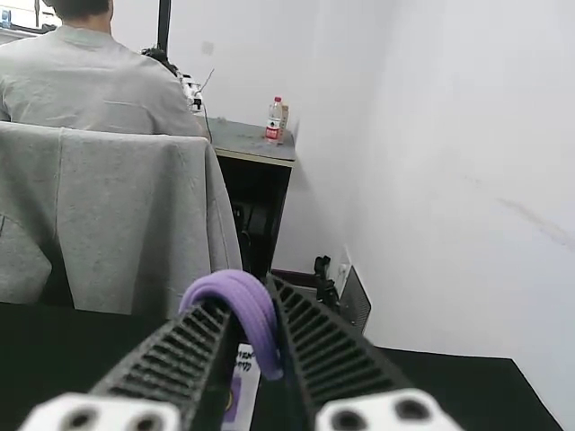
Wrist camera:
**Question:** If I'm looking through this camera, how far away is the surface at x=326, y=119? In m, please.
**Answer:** approximately 1.78 m

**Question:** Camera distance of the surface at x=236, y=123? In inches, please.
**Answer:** approximately 80 in

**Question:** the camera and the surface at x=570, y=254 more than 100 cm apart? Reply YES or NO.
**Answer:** NO

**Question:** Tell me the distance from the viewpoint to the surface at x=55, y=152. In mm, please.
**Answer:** approximately 691 mm

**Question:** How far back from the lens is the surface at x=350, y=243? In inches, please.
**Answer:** approximately 65 in

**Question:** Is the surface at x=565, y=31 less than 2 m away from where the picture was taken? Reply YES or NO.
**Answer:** YES

